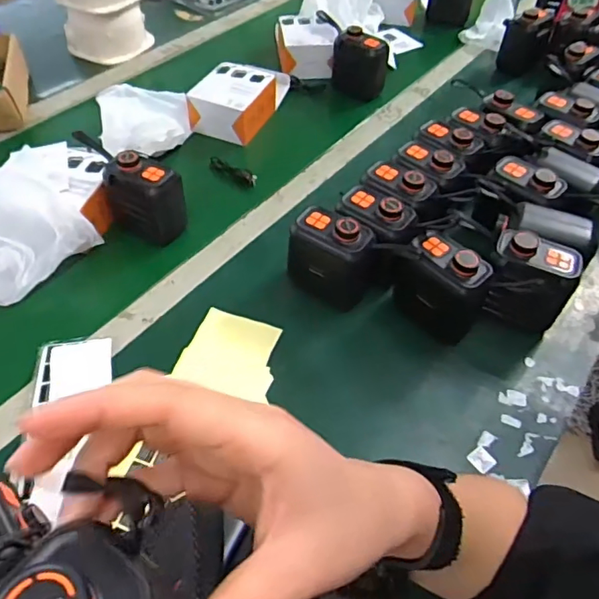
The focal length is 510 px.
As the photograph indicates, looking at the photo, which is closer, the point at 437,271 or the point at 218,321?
the point at 437,271

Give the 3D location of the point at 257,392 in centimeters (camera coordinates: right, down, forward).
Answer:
(-4.2, 9.1, 52.2)

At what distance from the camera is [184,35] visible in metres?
0.99

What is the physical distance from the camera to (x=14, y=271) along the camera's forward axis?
574 mm

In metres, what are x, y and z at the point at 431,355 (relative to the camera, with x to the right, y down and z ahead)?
(0.143, 0.058, 0.562)

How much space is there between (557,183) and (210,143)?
496 mm

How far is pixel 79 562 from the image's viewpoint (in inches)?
6.29

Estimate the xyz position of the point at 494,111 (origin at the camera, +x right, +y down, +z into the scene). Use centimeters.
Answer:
(26.0, -25.3, 67.5)

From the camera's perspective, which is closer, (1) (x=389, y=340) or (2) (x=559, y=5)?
(1) (x=389, y=340)

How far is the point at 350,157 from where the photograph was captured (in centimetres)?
74.7

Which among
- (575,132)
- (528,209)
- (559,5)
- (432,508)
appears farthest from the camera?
(559,5)

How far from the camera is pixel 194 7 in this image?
1.04 meters

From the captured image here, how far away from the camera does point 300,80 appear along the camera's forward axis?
34.38 inches

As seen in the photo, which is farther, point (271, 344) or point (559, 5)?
point (559, 5)

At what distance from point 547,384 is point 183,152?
588 mm

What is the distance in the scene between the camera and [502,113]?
67.5cm

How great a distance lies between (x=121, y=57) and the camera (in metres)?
0.91

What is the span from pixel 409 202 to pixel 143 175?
306 mm

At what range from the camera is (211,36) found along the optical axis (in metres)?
1.02

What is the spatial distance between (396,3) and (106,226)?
0.76 m

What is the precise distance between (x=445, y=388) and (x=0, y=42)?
2.880 feet

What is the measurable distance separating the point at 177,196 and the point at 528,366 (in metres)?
0.44

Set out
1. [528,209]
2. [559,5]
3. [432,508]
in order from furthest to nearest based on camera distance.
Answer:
[559,5]
[528,209]
[432,508]
